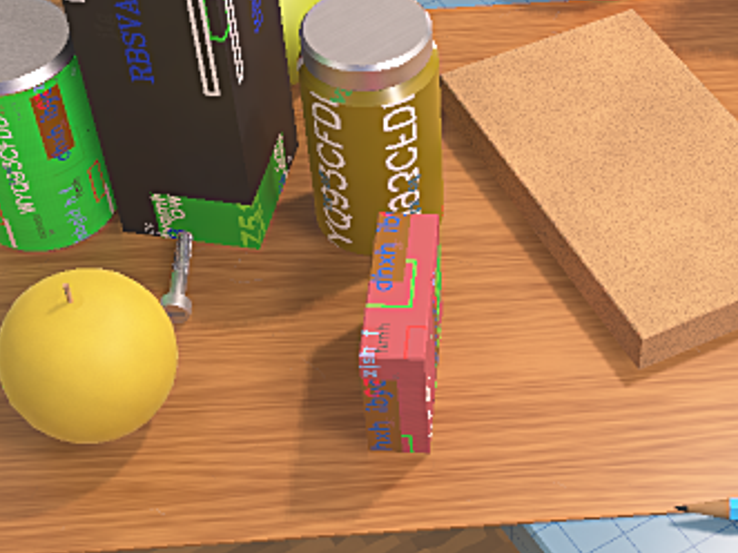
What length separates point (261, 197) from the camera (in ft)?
2.567

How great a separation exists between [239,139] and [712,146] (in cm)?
24.2

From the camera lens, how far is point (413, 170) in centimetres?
74.0

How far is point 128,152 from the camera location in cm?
76.0

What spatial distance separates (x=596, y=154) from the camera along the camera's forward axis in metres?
0.789

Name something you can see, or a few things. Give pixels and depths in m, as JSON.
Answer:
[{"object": "bolt", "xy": [179, 282], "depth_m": 0.763}, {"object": "box", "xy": [175, 7], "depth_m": 0.686}]

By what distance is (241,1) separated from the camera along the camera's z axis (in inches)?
28.04

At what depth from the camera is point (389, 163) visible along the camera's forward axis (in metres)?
0.730

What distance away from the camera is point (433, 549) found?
1.366 m

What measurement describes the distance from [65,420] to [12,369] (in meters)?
0.032

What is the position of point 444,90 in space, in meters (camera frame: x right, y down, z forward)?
(0.041, -0.100, 0.840)

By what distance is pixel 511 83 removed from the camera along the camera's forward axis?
32.71 inches

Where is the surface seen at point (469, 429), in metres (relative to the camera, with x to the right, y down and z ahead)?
(0.046, 0.070, 0.704)
